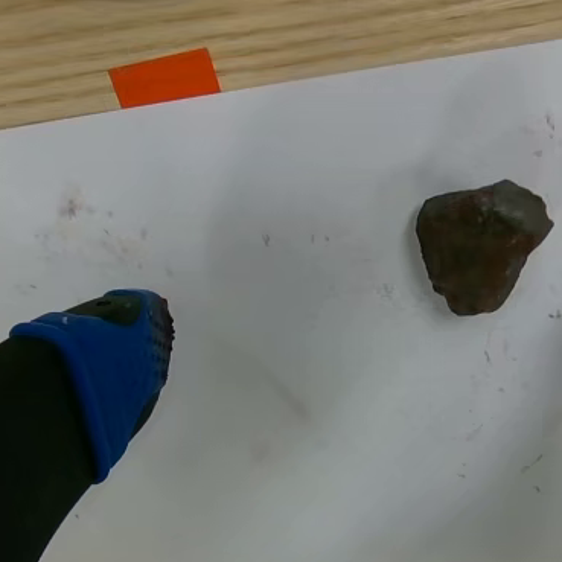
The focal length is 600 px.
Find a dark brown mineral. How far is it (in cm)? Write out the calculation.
Location: (480, 244)
Endpoints: (423, 264), (548, 232)
Apparent size = sqrt((548 - 423)^2 + (264 - 232)^2) = 129 px
Actual size: about 2.6 cm
Depth = focal length * actual size / apparent size = 600 * 2.6 / 129 = 12.1 cm
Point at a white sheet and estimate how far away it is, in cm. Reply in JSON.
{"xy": [319, 538], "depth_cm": 16.0}
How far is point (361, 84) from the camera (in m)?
0.118
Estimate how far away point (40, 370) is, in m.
0.080
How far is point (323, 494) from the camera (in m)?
0.154
